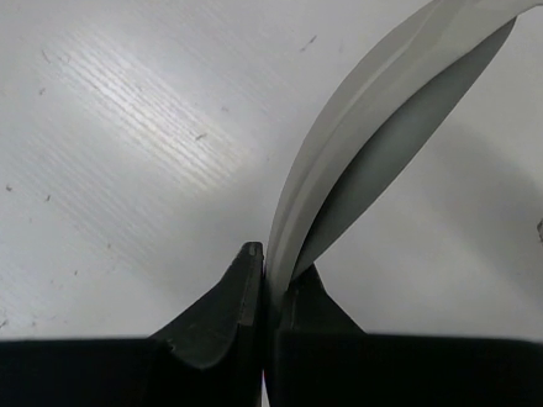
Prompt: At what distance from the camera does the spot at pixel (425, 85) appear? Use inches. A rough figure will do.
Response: 3 inches

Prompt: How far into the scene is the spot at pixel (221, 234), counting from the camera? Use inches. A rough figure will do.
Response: 14 inches

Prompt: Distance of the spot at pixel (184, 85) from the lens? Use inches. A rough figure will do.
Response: 13 inches

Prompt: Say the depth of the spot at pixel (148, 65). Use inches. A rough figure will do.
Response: 13 inches

